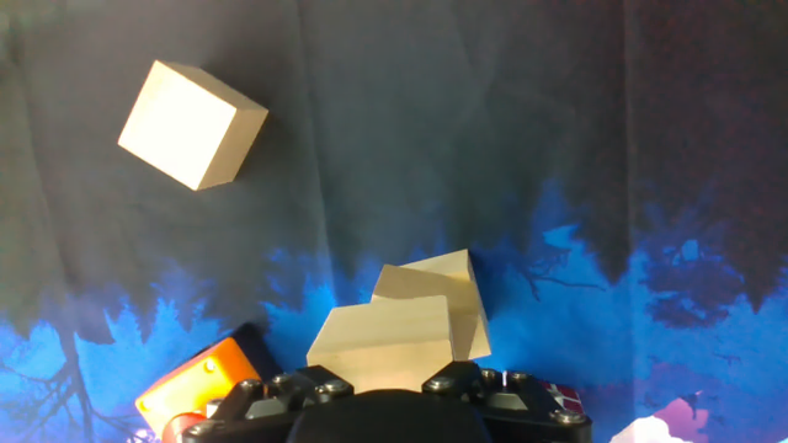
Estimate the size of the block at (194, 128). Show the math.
Actual span ≈ 7.8 cm
Edge pixels: (138, 98), (245, 155)
Span in pixels = √((245 − 138)² + (155 − 98)²) = 121 px
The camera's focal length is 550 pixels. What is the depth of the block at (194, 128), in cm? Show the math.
Distance from the camera = focal length × actual span ÷ span in pixels = 550 × 7.8 ÷ 121 = 35.5 cm
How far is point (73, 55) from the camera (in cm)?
41.4
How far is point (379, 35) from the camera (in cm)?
38.7
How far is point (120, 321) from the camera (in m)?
0.450
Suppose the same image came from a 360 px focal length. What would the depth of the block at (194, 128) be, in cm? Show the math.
Distance from the camera = focal length × actual span ÷ span in pixels = 360 × 7.8 ÷ 121 = 23.2 cm
